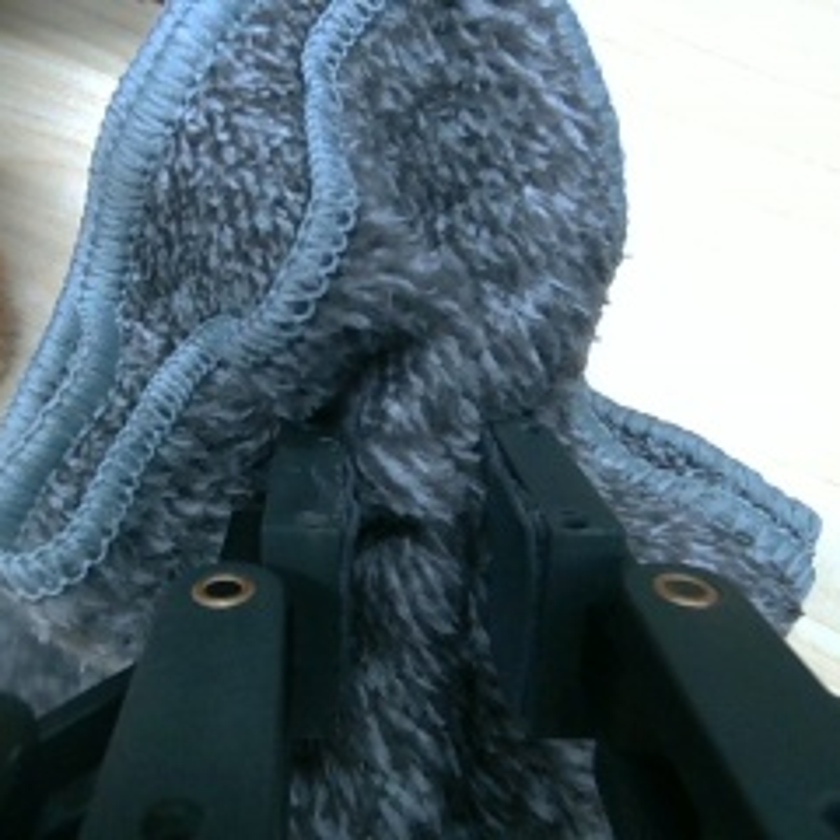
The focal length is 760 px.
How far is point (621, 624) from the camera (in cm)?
7.1
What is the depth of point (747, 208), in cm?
18.3
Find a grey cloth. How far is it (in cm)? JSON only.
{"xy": [407, 225], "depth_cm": 9.4}
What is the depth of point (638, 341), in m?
0.169
